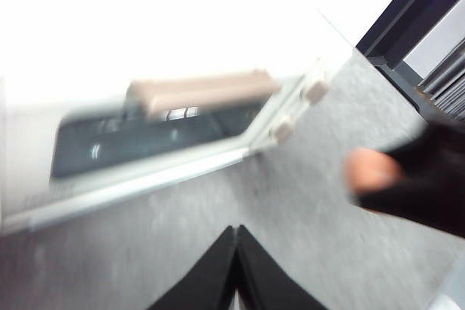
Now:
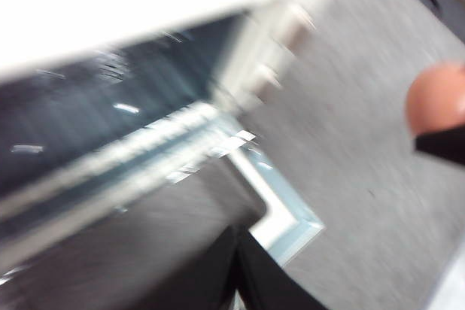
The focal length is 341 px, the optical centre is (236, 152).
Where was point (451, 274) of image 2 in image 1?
out of view
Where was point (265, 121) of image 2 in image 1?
[276, 164]
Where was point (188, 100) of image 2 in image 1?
[219, 136]
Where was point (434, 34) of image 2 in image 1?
[416, 123]
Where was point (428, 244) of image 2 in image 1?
[411, 289]
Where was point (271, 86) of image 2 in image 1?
[289, 130]
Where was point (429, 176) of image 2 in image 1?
[411, 233]
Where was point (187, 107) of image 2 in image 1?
[218, 140]
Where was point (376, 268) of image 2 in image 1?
[366, 300]
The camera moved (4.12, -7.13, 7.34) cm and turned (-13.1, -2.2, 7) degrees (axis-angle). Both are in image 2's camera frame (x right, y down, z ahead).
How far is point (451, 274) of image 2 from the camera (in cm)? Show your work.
In image 1: out of view, so can't triangulate
Depth by eye ≈ 44.1 cm
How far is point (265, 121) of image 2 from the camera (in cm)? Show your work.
In image 1: (276, 164)
Lens distortion: small
Corrected for the turn = (276, 164) rotated by (13.1, 2.2, -7) degrees = (287, 79)
Shift in y = 79 - 121 = -42 px
Pixels from centre = 79 - 152 = -73 px
Depth = (focal length · move down - pixels from centre · move ahead) / shift = (341 · (-7.13) - (-73) · 7.34) / (-42) = (-2431.33 - (-535.82)) / (-42) = -1895.51 / (-42) = 45.1 cm
